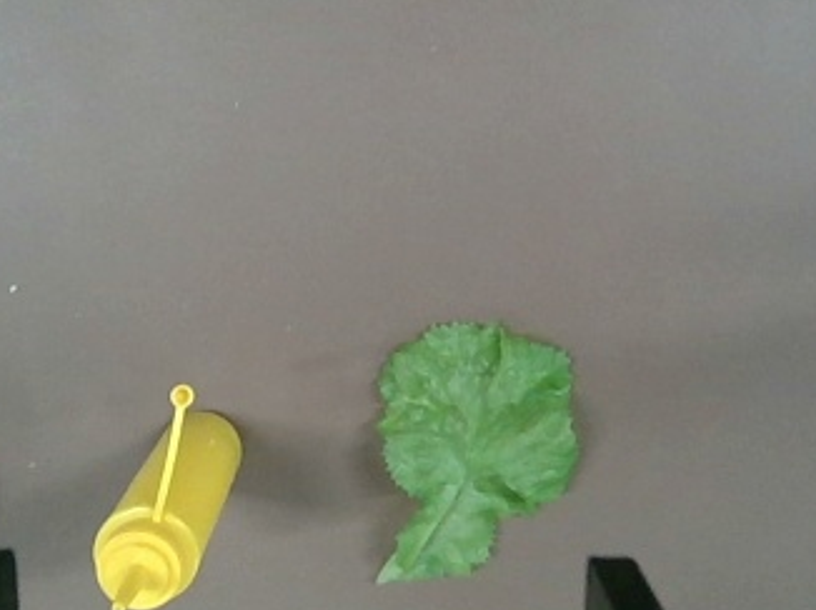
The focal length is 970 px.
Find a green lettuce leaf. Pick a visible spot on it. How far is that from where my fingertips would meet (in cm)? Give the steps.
Where the fingertips would meet: pixel (310, 579), depth: about 16.4 cm
Green lettuce leaf: pixel (476, 423), depth: about 55.5 cm
Ahead = object depth - fingertip depth = 55.5 - 16.4 = 39.1 cm
Right of the fingertips: about 6.9 cm
Down from the fingertips: about 5.3 cm
Total distance = sqrt(ahead^2 + right^2 + down^2) = sqrt(39.1^2 + 6.9^2 + 5.3^2) = 40.1 cm
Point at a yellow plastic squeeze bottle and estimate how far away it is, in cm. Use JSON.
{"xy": [153, 536], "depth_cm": 42.3}
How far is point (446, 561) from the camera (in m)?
0.570
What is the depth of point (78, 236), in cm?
55.6
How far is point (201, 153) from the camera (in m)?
0.548
